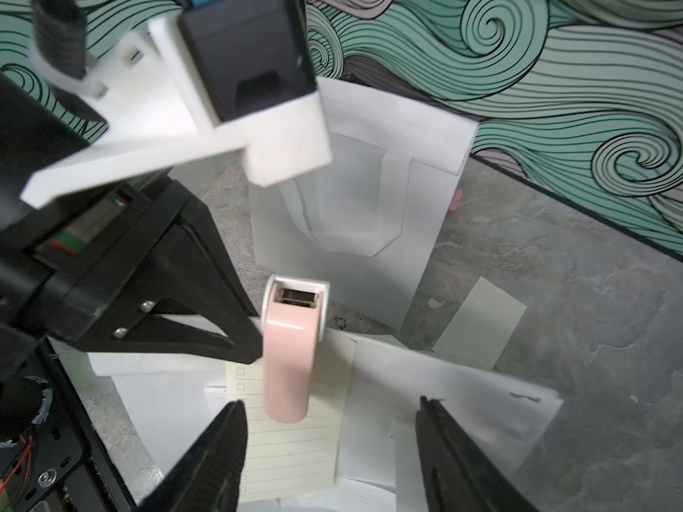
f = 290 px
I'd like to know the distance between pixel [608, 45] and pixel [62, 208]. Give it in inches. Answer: 25 inches
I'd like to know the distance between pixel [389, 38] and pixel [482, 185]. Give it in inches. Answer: 14 inches
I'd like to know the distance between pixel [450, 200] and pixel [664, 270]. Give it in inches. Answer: 18 inches
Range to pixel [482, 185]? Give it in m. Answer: 0.56 metres
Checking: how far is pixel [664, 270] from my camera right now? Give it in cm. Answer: 48 centimetres
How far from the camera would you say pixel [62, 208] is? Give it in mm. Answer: 83 millimetres
